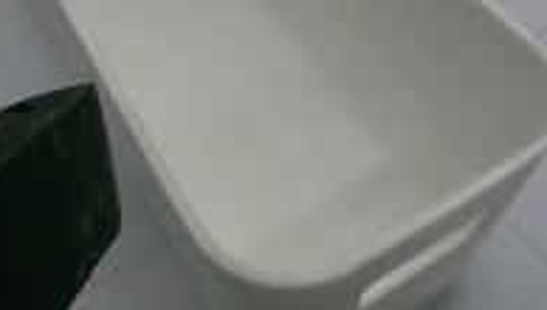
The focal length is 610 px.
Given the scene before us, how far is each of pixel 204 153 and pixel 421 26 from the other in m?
0.101

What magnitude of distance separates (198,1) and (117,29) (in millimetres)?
39

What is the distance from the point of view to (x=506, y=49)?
15.5 centimetres

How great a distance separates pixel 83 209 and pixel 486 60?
0.389ft

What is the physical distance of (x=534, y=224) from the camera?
224mm

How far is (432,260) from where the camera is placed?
160mm

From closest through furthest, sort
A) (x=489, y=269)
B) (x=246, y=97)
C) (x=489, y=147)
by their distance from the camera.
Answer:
(x=489, y=147) < (x=489, y=269) < (x=246, y=97)

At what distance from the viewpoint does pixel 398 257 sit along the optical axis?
0.129 m

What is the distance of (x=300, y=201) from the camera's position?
23.1 centimetres

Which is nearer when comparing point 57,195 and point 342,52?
point 57,195

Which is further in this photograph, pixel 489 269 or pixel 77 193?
pixel 489 269

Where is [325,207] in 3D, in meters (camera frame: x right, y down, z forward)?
(0.020, 0.020, 0.229)

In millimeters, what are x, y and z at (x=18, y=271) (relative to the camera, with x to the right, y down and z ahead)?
(-28, 13, 75)

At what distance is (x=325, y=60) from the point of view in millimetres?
254

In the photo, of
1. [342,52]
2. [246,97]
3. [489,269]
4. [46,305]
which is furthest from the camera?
[246,97]

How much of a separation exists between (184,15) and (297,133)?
3.31 inches

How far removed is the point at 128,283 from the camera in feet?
0.716

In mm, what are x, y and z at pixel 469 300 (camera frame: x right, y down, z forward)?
(69, 51, 208)

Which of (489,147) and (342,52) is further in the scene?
(342,52)

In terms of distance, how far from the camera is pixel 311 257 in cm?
21.8

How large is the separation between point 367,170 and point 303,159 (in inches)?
1.01

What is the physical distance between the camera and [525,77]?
15.2 centimetres

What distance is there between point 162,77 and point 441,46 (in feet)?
0.428
